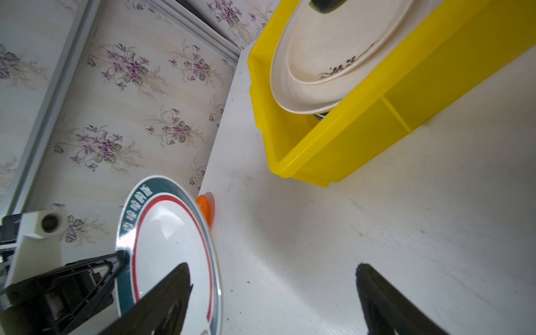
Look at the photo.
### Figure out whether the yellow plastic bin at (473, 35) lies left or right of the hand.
Right, no doubt.

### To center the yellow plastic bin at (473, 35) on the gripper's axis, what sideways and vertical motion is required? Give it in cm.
It's 13.0 centimetres right and 10.3 centimetres up.

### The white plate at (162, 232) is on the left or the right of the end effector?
Left!

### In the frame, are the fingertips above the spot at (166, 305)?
Yes.

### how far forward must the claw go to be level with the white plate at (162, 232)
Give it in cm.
Approx. 8.6 centimetres.

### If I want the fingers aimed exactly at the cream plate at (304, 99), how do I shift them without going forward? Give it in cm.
4.5 centimetres right and 5.0 centimetres up.

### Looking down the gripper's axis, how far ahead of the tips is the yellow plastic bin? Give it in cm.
About 7.8 centimetres, forward only.

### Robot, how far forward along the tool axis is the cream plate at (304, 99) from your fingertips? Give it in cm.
Estimated 18.9 centimetres.

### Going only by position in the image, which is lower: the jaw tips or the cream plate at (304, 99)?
The jaw tips are lower in the image.

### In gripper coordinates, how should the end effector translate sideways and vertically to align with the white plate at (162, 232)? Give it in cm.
It's 11.2 centimetres left and 5.9 centimetres down.

